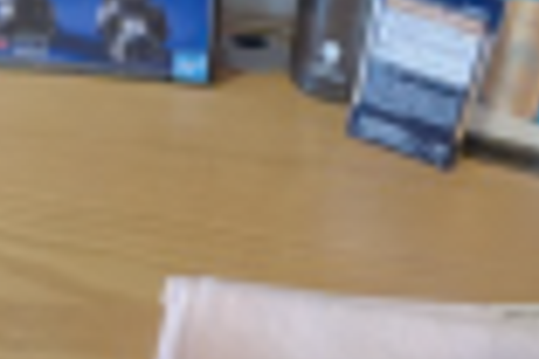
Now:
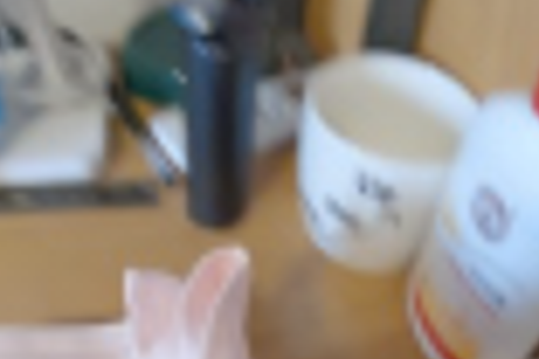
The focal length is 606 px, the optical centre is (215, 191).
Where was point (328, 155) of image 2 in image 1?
out of view
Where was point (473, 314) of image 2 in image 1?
out of view
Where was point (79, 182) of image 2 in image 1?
out of view
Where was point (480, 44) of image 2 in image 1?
out of view
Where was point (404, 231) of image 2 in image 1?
out of view
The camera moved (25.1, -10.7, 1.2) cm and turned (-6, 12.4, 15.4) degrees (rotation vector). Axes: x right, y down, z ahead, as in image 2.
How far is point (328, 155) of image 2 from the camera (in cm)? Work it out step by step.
Match in image 1: out of view, so can't triangulate
Depth ≈ 29.3 cm
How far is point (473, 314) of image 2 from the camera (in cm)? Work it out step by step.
Match in image 1: out of view, so can't triangulate
Depth ≈ 24.8 cm
